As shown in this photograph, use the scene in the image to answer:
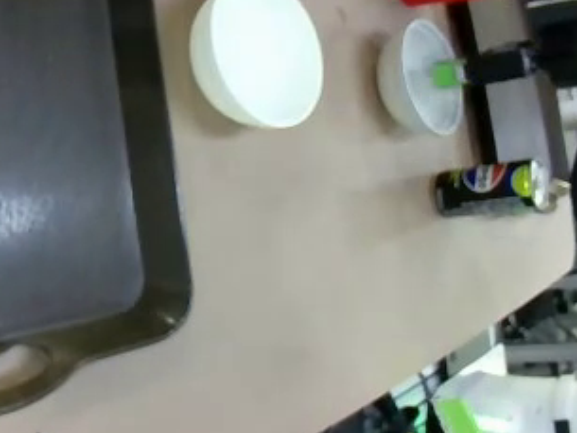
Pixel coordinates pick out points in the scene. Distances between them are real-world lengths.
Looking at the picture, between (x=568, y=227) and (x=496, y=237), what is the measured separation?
279 mm

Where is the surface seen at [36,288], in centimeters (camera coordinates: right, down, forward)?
(-14.4, 4.3, 37.6)

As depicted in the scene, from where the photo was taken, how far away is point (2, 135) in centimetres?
36.4

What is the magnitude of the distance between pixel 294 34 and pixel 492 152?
0.374m

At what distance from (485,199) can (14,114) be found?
456 mm

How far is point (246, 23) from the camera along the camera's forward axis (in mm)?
487

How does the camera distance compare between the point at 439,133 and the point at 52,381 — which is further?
the point at 439,133

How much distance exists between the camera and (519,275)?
0.846 m

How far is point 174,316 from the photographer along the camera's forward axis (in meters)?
0.424

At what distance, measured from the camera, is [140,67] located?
423 mm

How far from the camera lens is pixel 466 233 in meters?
0.751

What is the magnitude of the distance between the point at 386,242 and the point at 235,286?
0.642 ft

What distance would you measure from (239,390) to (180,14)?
27.5cm

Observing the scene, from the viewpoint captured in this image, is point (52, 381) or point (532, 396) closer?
point (52, 381)

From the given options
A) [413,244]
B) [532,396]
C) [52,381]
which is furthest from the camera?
[532,396]

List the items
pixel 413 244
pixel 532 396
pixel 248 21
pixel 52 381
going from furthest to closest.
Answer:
pixel 532 396
pixel 413 244
pixel 248 21
pixel 52 381

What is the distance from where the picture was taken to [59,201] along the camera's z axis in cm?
39.1

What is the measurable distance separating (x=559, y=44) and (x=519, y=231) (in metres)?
0.357

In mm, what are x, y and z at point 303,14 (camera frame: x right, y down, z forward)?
(14, -154, 510)

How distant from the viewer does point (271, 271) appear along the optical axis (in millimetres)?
526

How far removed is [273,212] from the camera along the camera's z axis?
0.535 metres

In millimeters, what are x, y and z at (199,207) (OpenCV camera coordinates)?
(-62, -6, 476)
